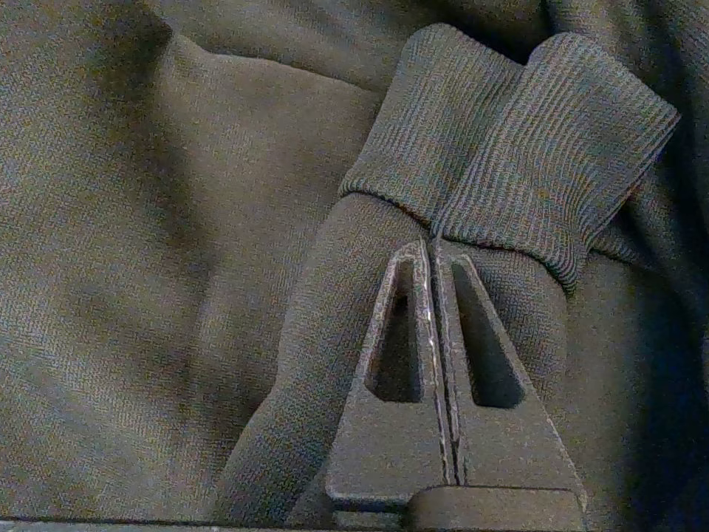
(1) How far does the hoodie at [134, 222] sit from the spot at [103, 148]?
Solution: Approximately 2.3 centimetres.
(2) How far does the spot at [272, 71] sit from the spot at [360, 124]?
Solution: Approximately 3.5 centimetres.
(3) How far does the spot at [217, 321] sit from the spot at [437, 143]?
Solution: Approximately 8.6 centimetres.
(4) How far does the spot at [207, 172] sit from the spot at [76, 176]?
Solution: Approximately 3.6 centimetres.
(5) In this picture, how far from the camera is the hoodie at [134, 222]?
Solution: Approximately 15.2 centimetres.
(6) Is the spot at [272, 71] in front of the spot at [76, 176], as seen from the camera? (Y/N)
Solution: N.
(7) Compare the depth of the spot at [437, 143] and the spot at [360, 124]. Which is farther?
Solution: The spot at [360, 124].
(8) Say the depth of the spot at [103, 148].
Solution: Approximately 14.6 centimetres.
